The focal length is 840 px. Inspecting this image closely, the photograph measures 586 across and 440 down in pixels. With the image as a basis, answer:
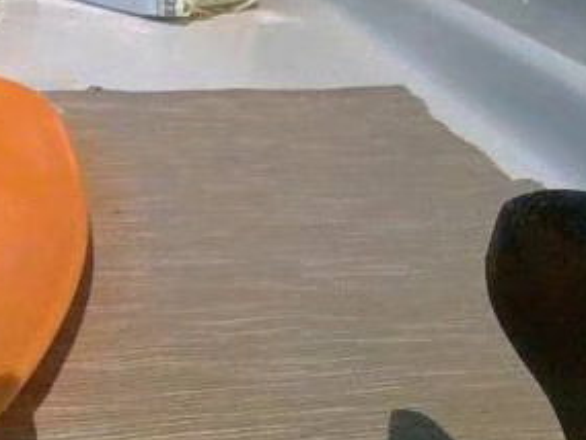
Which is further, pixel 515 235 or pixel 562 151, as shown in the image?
pixel 562 151

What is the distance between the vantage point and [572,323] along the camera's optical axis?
0.09 meters

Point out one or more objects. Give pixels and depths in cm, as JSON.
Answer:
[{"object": "beige placemat", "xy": [272, 288], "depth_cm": 20.6}]

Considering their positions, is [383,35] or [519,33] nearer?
[519,33]

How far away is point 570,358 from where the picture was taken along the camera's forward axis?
3.72 inches

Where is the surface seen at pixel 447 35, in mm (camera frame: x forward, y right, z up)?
(351, 63, 77)

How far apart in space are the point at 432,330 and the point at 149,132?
0.13 m

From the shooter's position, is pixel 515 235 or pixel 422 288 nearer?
pixel 515 235

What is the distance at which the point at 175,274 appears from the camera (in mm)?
207

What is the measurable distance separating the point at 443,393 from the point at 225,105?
16.5 cm

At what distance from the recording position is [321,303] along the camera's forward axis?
0.670ft

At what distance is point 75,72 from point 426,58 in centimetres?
15.1

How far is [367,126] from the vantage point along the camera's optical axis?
31.0 cm

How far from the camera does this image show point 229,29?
41.3cm

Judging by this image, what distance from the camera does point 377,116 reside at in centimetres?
31.9

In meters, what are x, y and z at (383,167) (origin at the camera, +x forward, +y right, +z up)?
(0.279, 0.029, 0.018)

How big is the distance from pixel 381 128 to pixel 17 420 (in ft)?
0.62

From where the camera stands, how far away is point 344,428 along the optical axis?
16.8 centimetres
